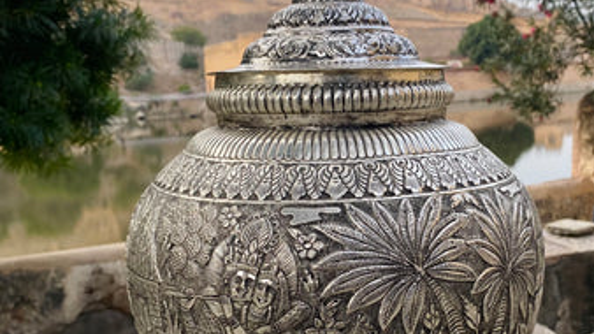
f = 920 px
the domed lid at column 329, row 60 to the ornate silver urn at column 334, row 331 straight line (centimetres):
17.7
